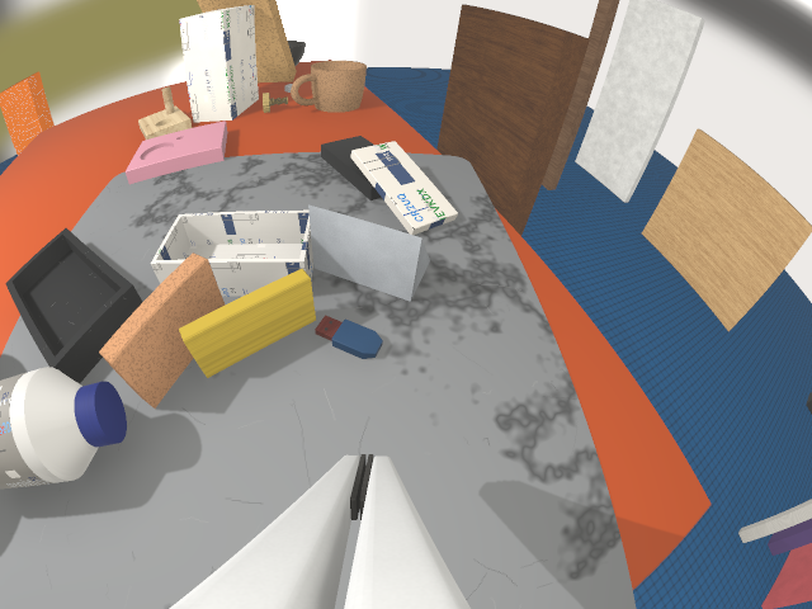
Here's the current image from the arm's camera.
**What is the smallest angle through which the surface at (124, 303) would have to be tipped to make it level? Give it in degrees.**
89°

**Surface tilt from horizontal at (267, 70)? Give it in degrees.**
56°

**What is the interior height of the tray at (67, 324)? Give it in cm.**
1.8 cm

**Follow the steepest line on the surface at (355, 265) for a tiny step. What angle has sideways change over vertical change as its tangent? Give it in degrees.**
0°

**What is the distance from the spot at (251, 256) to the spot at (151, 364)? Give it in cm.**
10.9 cm

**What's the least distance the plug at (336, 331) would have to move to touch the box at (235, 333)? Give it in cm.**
0.5 cm

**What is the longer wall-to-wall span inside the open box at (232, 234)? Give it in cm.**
9.6 cm

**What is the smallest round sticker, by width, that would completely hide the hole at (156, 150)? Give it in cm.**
4.3 cm

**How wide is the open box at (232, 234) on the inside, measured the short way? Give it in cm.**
4.5 cm

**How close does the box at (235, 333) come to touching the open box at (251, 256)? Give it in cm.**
1.1 cm

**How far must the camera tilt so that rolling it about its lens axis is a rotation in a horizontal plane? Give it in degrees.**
41°

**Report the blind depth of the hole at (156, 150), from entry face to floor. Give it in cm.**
0.5 cm

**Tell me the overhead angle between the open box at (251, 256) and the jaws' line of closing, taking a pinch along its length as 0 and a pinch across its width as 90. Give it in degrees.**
4°

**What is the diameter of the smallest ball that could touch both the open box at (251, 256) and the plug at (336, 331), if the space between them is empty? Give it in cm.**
2.2 cm

